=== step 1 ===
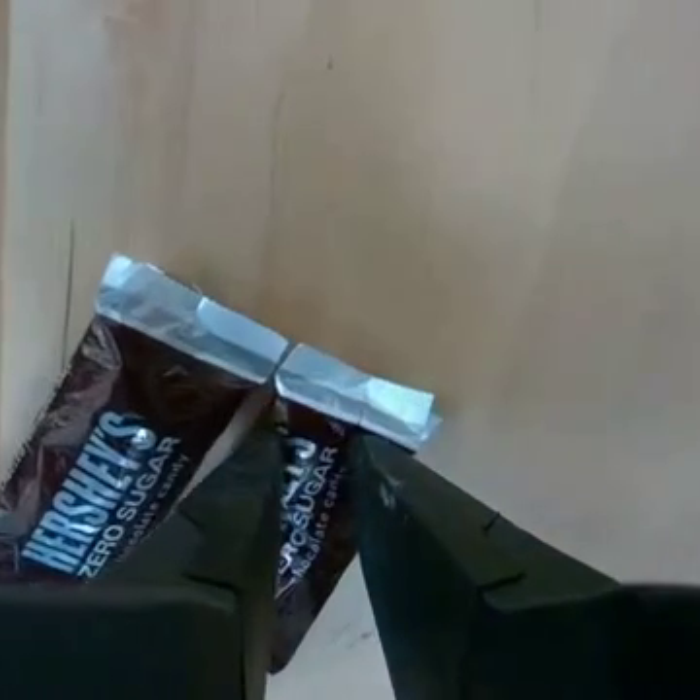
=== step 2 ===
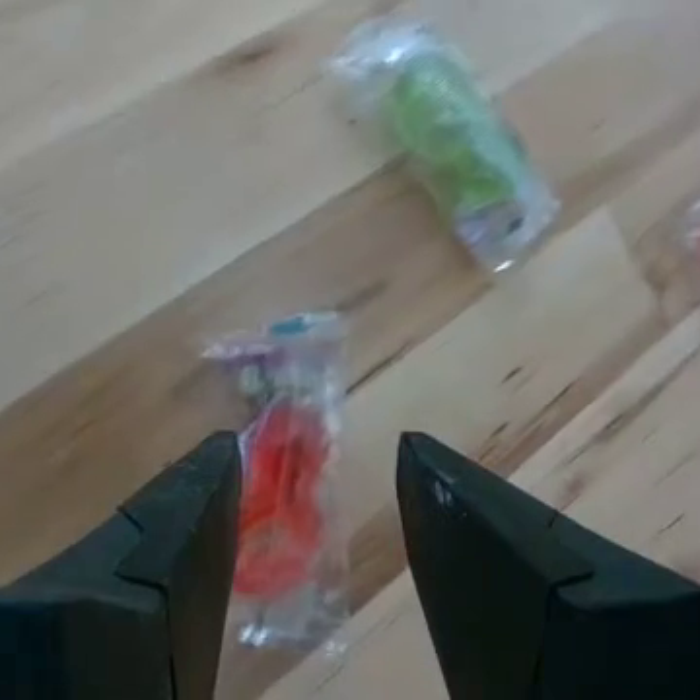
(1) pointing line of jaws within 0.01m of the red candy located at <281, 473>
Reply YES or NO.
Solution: NO
